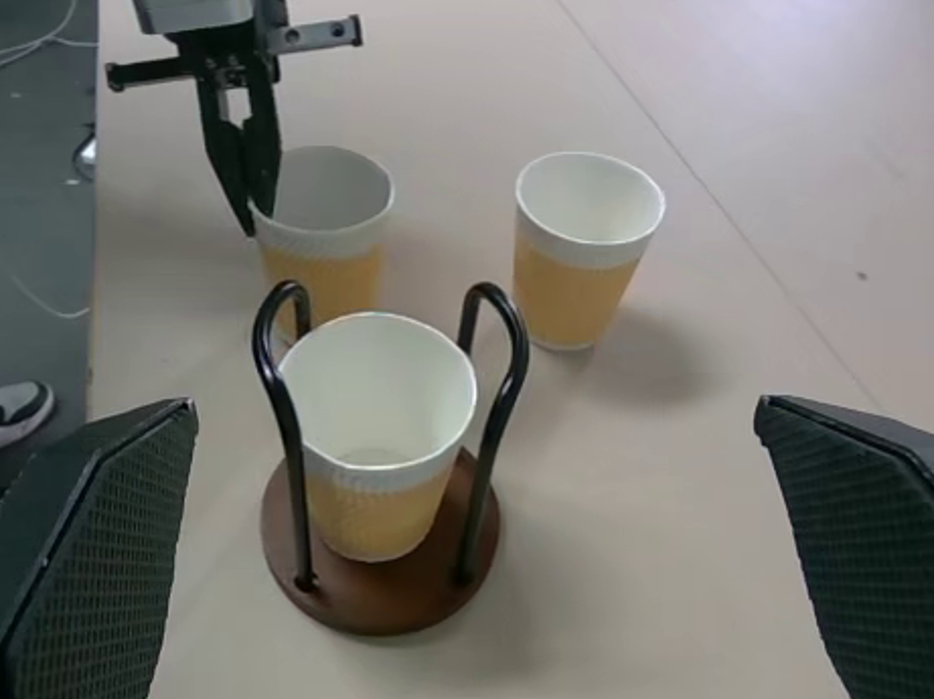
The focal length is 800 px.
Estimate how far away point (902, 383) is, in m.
0.430
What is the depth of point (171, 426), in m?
0.095
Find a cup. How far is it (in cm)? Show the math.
Location: (590, 209)
Edges: (584, 346), (592, 154)
Span in pixels = √((592 - 584)² + (346 - 154)²) = 192 px
Physical span ≈ 10.1 cm
Distance = focal length · physical span / span in pixels = 800 · 10.1 / 192 = 42.1 cm
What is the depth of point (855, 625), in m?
0.082
